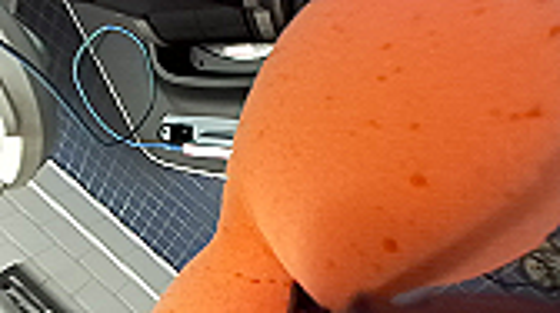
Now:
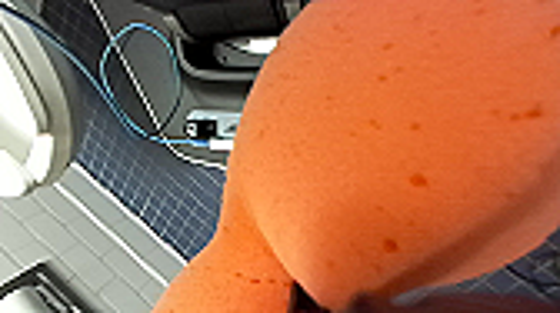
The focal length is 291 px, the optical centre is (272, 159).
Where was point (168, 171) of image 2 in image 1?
[147, 171]
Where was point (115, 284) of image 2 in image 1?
[91, 287]
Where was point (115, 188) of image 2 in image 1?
[93, 188]
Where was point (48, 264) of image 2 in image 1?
[21, 267]
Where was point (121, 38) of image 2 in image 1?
[94, 40]
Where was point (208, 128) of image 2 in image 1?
[182, 131]
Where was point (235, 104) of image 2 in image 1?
[208, 109]
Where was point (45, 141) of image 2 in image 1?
[14, 142]
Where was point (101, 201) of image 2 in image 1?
[79, 201]
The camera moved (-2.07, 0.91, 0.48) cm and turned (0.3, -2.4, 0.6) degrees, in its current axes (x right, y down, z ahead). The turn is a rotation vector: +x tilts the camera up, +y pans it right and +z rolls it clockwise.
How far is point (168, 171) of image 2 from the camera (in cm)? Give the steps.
Same point in image 1: (147, 171)
Lens distortion: small
With the camera's turn undone = (147, 171) rotated by (-0.3, 2.4, -0.6) degrees = (161, 174)
Parallax in x = 161 − 168 = -7 px, too small to triangulate
Estimated depth ≈ 90.9 cm
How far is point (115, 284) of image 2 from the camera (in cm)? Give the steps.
Same point in image 1: (91, 287)
Lens distortion: small
With the camera's turn undone = (91, 287) rotated by (-0.3, 2.4, -0.6) degrees = (108, 287)
Parallax in x = 108 − 115 = -7 px, too small to triangulate
Estimated depth ≈ 86.9 cm
